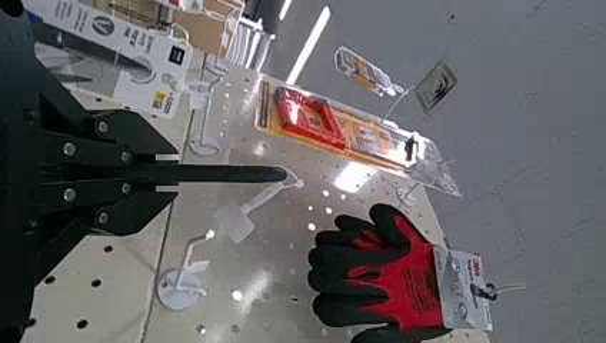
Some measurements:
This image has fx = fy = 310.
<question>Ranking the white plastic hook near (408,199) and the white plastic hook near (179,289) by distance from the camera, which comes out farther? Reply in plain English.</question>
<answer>That's the white plastic hook near (408,199).</answer>
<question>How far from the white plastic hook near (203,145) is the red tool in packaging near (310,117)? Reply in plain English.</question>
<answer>Somewhere around 130 millimeters.</answer>
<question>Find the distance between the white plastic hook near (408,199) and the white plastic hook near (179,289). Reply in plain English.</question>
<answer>Roughly 374 millimeters in a straight line.</answer>
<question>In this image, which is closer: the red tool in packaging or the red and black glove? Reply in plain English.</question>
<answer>The red and black glove is the nearer one.</answer>
